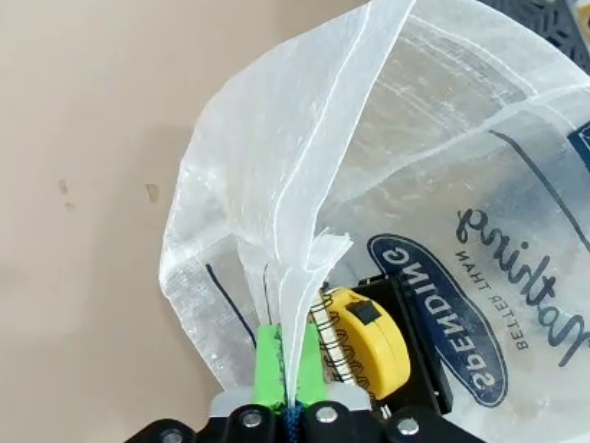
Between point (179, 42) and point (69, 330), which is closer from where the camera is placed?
point (69, 330)

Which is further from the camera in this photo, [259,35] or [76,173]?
[259,35]

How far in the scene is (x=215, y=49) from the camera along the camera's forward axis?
1.229 feet

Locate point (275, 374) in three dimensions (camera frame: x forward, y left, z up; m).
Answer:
(0.125, 0.005, -0.038)

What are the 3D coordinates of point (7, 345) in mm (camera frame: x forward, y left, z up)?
(291, 184, -77)

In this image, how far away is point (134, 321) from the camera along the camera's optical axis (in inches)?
12.77

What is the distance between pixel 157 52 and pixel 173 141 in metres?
0.07

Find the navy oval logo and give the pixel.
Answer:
(445, 335)

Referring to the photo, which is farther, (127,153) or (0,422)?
(127,153)

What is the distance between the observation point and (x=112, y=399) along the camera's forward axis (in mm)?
310

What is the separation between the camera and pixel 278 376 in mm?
125

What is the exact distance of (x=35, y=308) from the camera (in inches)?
11.91

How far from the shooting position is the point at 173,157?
13.84 inches

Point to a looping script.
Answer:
[533,285]

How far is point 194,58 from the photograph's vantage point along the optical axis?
1.209 feet

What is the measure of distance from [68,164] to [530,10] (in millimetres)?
334

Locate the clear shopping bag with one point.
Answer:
(430, 128)

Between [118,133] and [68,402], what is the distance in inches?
7.15

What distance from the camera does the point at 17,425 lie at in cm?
28.4

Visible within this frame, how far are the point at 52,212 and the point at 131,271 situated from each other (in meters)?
0.07
